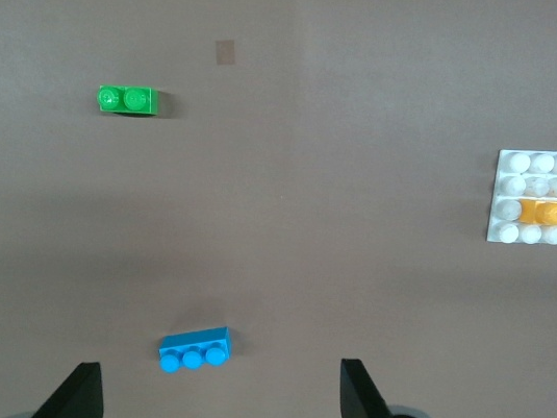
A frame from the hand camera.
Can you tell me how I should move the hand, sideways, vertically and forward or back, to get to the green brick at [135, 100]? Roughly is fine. 12 cm left; 17 cm up; 33 cm forward
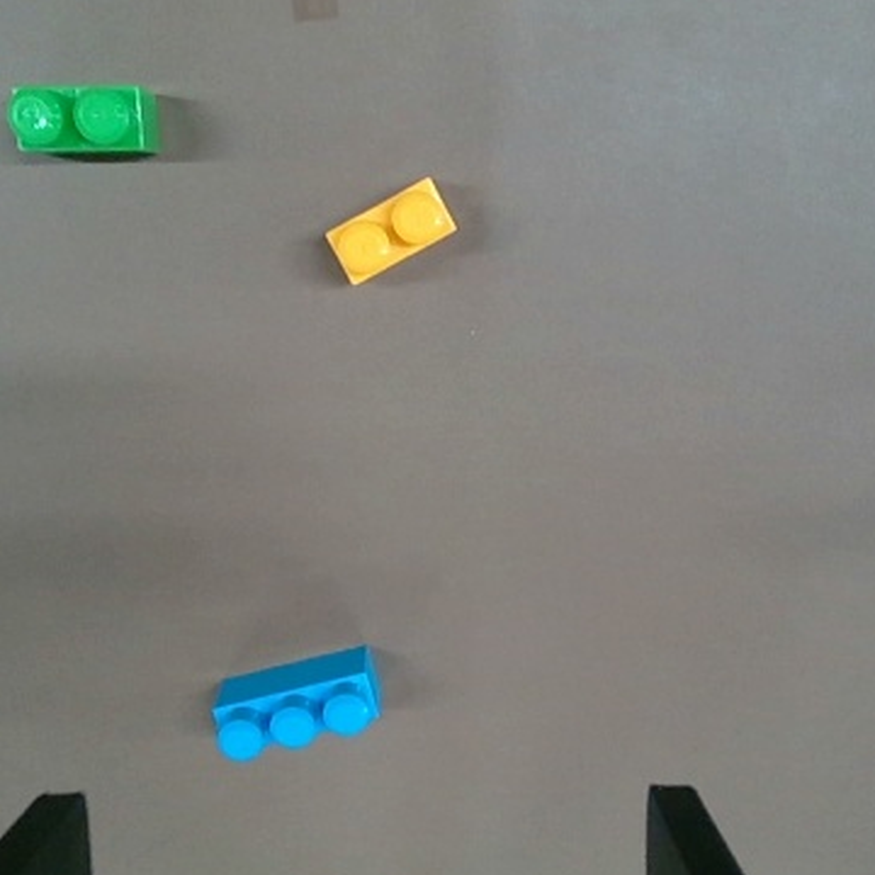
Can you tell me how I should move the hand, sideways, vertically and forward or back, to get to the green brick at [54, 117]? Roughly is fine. 17 cm left; 20 cm up; 31 cm forward
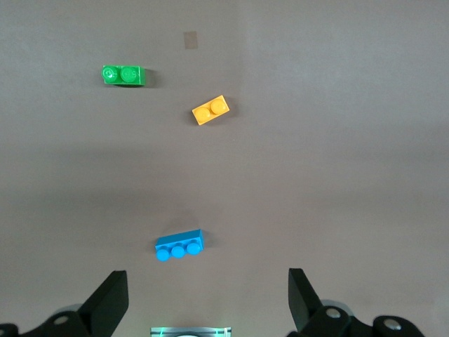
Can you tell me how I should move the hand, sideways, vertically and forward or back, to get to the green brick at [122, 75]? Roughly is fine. 17 cm left; 20 cm up; 31 cm forward
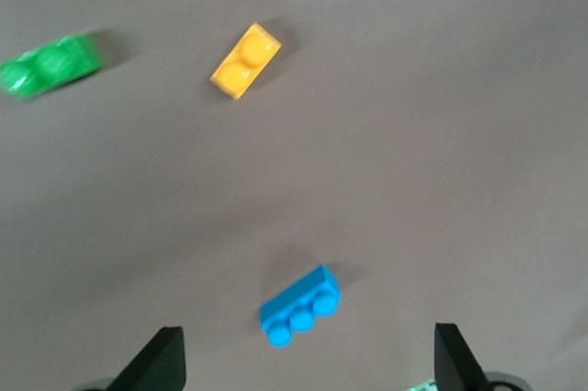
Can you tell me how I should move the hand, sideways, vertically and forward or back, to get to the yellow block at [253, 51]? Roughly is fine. 6 cm left; 15 cm up; 21 cm forward
